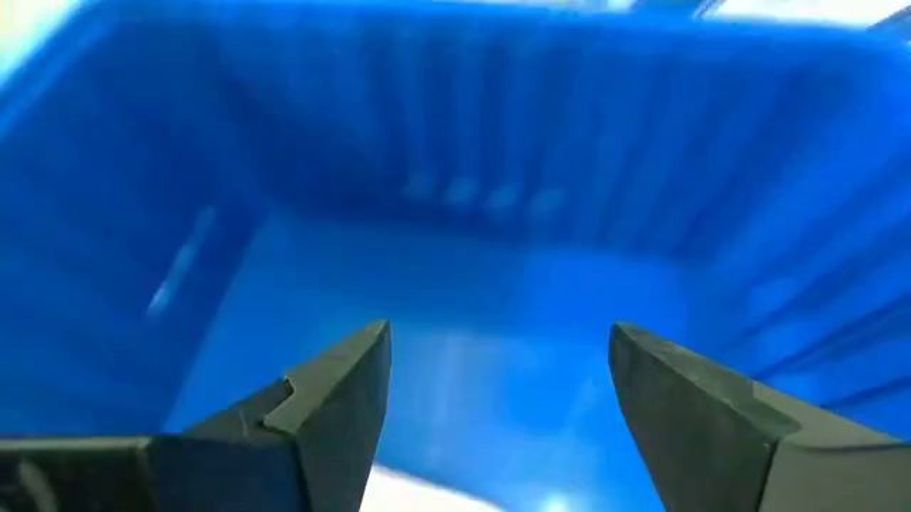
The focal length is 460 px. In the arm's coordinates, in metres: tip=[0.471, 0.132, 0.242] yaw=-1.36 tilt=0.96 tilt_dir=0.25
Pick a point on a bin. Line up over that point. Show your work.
Bin: pixel (507, 177)
Spot straight below the gripper: (496, 489)
Offset right in the image ≈ 0.016 m
Offset up in the image ≈ 0.184 m
Image right, in the arm's axes = (cos(yaw), sin(yaw)) = (cos(-1.36), sin(-1.36)) = (0.209, -0.978)
Image up, in the arm's axes = (-sin(yaw), cos(yaw)) = (0.978, 0.209)
Move = offset right · image right + offset up · image up = 0.016 · (0.209, -0.978) + 0.184 · (0.978, 0.209) = (0.183, 0.023) m
Target = tip + move = (0.471, 0.132) + (0.183, 0.023) = (0.654, 0.155) m
Distance to move = √(0.183² + 0.023²) = 0.184 m
Lined up already (within 0.02 m)? 0.184 ≥ 0.02, so no
